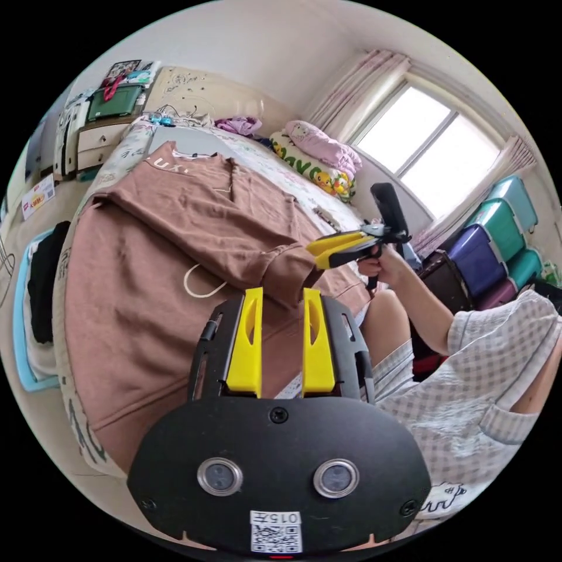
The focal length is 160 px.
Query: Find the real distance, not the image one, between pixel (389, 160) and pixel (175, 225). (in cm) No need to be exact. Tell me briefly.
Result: The direct distance between pixel (389, 160) and pixel (175, 225) works out to 230 cm.
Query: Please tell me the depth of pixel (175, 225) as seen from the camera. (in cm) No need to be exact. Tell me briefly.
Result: Relative to the camera, pixel (175, 225) sits at a depth of 24 cm.
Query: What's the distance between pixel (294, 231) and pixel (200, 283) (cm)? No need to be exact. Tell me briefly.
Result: The distance separating pixel (294, 231) and pixel (200, 283) is roughly 28 cm.
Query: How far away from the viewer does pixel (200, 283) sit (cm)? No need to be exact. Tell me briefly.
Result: In this image, the depth of pixel (200, 283) is roughly 21 cm.
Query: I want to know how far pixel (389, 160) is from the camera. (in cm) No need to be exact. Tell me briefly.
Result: Pixel (389, 160) is at a depth of 135 cm.
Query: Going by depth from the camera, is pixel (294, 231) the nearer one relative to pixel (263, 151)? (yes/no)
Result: yes
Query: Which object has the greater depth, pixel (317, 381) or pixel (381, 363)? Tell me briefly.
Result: Of pixel (317, 381) and pixel (381, 363), the more distant from the viewpoint is pixel (381, 363).
